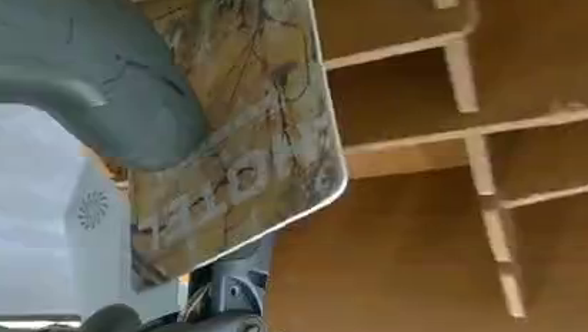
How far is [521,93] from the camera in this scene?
15.1cm

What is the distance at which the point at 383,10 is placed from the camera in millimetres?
144

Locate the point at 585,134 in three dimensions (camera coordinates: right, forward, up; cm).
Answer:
(7.0, 16.6, 0.7)

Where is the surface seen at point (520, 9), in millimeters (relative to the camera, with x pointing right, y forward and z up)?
(52, 160, 37)

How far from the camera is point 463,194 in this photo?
0.230m

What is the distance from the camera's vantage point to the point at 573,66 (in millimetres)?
149

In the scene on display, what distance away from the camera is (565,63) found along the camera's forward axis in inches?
5.90

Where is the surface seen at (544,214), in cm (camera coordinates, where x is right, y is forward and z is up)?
(7.9, 21.4, -1.6)

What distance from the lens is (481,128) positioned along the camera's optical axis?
0.501ft

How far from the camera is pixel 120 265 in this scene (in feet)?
4.011

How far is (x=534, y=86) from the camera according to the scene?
5.93 inches

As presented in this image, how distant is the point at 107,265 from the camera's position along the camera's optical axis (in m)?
1.247
